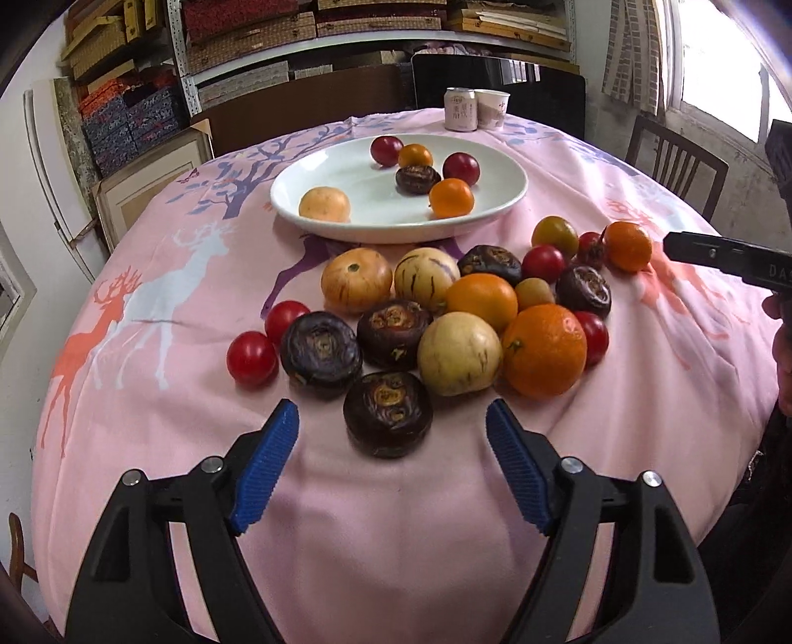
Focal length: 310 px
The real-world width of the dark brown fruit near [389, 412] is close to 38 millimetres.
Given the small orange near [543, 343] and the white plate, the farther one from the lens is the white plate.
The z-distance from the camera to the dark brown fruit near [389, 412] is 122 millimetres.
